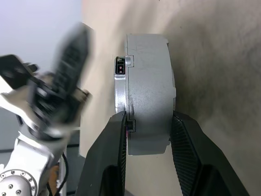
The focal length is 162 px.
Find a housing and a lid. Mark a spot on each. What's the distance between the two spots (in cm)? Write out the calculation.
Housing: at (151, 89), depth ~ 8.8 cm
Lid: at (121, 92), depth ~ 9.7 cm
Difference across the image ~ 1.7 cm
Depth difference = 9.7 - 8.8 = 0.9 cm
Total distance = sqrt(difference across the image**2 + depth difference**2) = sqrt(1.7**2 + 0.9**2) = 1.9 cm
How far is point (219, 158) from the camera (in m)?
0.062
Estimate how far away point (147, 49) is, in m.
0.100
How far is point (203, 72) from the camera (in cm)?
10.6
